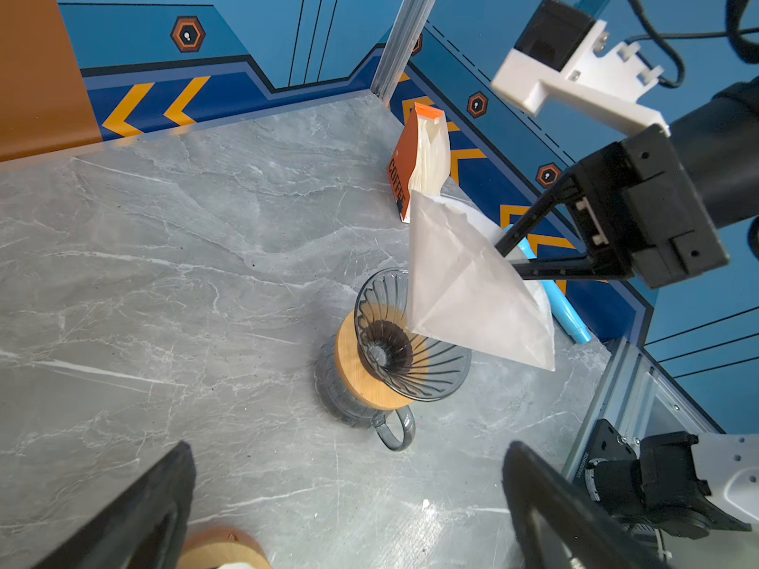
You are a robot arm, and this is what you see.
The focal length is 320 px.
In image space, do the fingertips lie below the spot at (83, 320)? yes
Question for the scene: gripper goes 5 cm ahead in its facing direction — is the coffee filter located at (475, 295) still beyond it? yes
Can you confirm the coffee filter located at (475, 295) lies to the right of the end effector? yes
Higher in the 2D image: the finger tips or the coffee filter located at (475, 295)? the coffee filter located at (475, 295)
